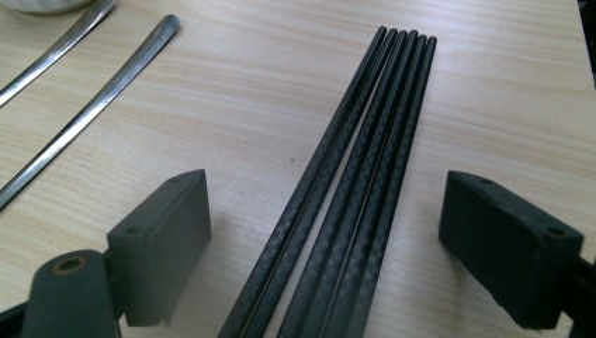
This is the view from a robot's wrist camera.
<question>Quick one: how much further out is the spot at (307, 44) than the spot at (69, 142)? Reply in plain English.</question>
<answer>My estimate is 2.7 cm.</answer>
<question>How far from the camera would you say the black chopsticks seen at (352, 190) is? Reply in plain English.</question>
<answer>Depth: 10.9 cm.</answer>
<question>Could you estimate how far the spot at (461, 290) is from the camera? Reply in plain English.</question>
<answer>Around 9.4 cm.</answer>
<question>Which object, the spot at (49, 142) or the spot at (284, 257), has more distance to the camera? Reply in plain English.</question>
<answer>The spot at (49, 142), it's more distant.</answer>
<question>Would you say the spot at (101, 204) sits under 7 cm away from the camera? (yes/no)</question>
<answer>No.</answer>
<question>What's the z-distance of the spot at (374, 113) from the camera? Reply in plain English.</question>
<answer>It's 12.5 cm away.</answer>
